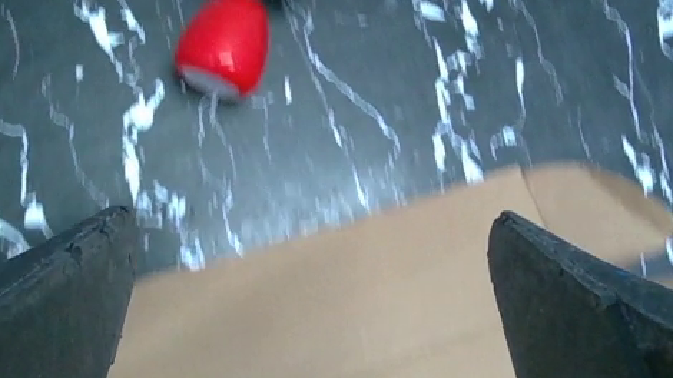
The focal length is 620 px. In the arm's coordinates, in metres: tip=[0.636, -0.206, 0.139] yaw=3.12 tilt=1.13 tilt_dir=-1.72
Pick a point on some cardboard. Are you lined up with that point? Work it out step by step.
Cardboard: pixel (312, 371)
Spot straight below the gripper: (243, 253)
Gap right in the picture ≈ 0.029 m
Gap up in the picture ≈ -0.046 m
Picture right, in the arm's axes = (cos(yaw), sin(yaw)) = (cos(3.12), sin(3.12)) = (-1.000, 0.022)
Picture up, in the arm's axes = (-sin(yaw), cos(yaw)) = (-0.022, -1.000)
Move = gap right · picture right + gap up · picture up = 0.029 · (-1.000, 0.022) + (-0.046) · (-0.022, -1.000) = (-0.028, 0.047) m
New position = tip + move = (0.636, -0.206) + (-0.028, 0.047) = (0.608, -0.159) m
Distance to move = √((-0.028)² + 0.047²) = 0.055 m
Lined up (within 0.02 m)? 0.055 ≥ 0.02, so no
